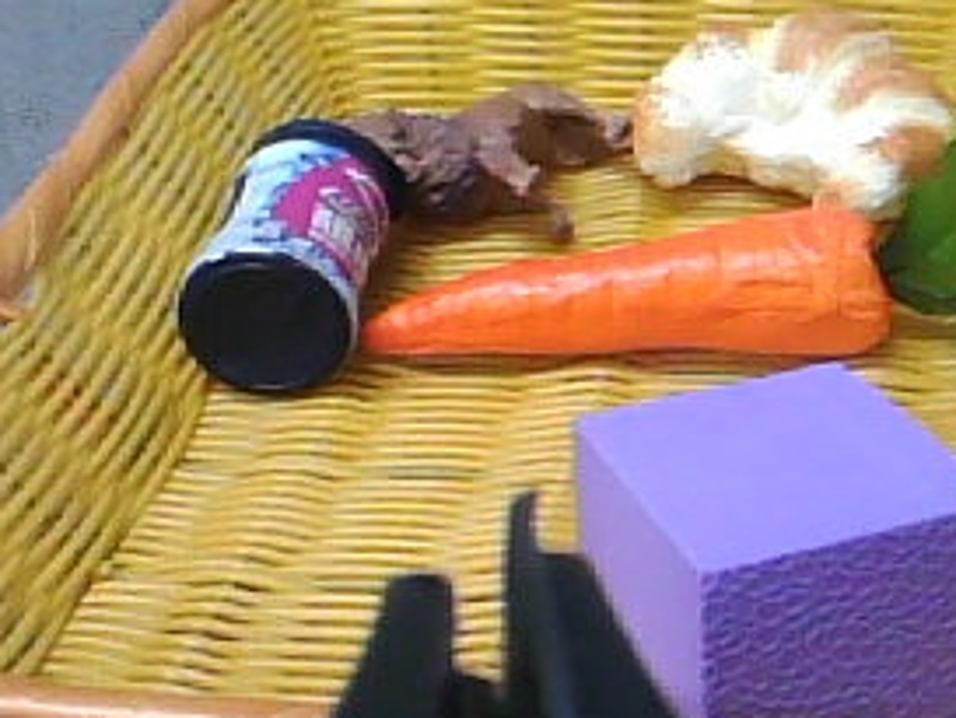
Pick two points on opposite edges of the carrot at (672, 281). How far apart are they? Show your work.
True size: about 11.4 cm
Endpoints: (453, 281), (880, 281)
Size in pixels = 880 - 453 = 427 px
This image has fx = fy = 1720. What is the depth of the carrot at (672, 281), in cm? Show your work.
Depth = focal length * true size / size in pixels = 1720 * 11.4 / 427 = 45.9 cm
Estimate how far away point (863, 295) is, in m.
0.46
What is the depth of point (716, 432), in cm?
32.7
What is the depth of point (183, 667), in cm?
37.0
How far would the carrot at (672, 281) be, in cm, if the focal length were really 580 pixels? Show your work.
Depth = focal length * true size / size in pixels = 580 * 11.4 / 427 = 15.5 cm
